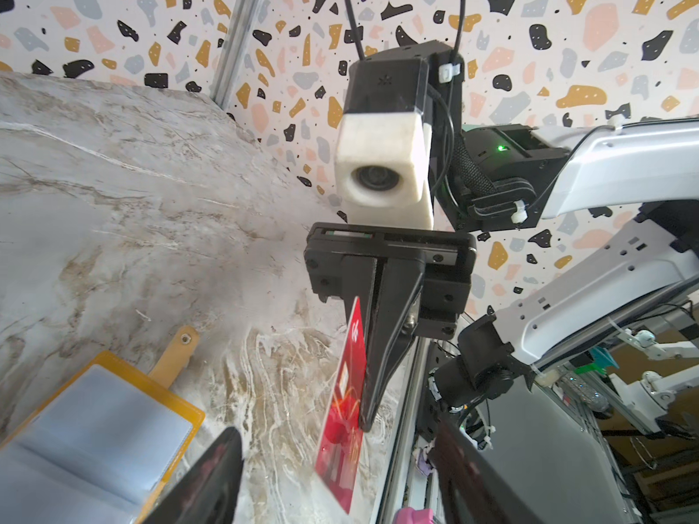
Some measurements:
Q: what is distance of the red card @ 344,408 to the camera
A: 3.9 inches.
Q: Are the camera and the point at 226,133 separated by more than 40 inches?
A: No.
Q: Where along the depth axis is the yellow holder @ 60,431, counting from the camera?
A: 7.7 inches.
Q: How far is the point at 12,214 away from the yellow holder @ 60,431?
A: 8.7 inches.
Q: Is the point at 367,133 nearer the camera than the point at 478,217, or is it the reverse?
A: The point at 367,133.
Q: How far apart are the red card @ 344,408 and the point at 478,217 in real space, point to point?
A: 7.2 inches.
